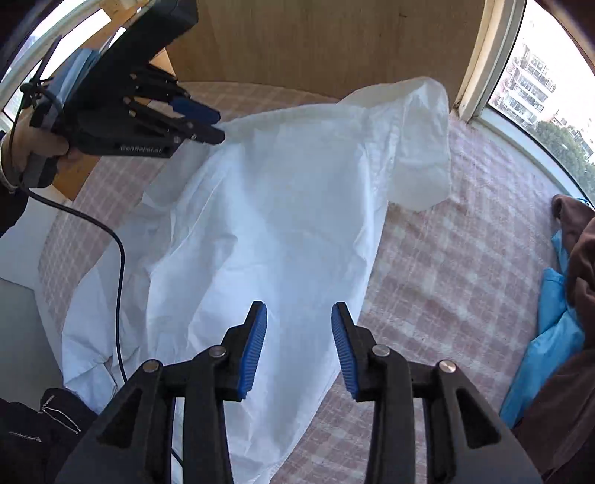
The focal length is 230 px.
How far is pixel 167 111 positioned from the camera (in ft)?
1.146

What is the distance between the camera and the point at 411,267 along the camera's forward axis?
206mm

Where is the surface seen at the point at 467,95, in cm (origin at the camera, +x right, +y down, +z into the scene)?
(25.3, -22.8, 21.3)

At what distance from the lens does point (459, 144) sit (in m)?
0.242

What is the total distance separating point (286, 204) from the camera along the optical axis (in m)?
0.190

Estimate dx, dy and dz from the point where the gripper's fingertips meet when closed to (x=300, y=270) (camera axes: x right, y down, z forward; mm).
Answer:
(0, -18, 60)

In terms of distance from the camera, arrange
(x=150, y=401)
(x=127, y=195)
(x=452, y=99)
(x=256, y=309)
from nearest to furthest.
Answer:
(x=150, y=401), (x=256, y=309), (x=452, y=99), (x=127, y=195)

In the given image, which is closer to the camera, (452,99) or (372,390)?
(372,390)

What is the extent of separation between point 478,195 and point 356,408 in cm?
28.0

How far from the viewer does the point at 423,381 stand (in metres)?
0.062

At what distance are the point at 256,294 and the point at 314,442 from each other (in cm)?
16.2

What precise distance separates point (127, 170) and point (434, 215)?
1.550 feet

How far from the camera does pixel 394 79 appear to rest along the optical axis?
0.201 metres

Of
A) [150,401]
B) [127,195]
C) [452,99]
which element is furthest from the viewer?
[127,195]

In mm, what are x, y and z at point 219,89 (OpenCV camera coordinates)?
(-147, -293, 333)

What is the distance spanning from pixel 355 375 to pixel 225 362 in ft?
0.150

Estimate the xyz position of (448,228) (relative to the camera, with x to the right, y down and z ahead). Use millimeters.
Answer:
(164, -22, 212)

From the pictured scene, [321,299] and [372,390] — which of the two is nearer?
[372,390]

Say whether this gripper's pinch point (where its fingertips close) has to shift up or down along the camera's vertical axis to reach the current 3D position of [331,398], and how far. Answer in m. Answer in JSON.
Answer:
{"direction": "down", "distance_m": 0.103}

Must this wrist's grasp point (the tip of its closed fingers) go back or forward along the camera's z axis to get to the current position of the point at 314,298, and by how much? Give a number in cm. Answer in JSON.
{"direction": "forward", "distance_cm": 5.5}

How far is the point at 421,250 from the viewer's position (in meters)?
0.209

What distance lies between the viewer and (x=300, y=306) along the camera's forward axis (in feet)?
0.610

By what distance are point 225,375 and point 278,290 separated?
0.125 meters

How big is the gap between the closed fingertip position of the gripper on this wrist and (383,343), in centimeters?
11.0

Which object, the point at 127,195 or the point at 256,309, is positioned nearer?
the point at 256,309

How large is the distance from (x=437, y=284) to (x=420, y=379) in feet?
0.541

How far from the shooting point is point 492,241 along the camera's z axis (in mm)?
199
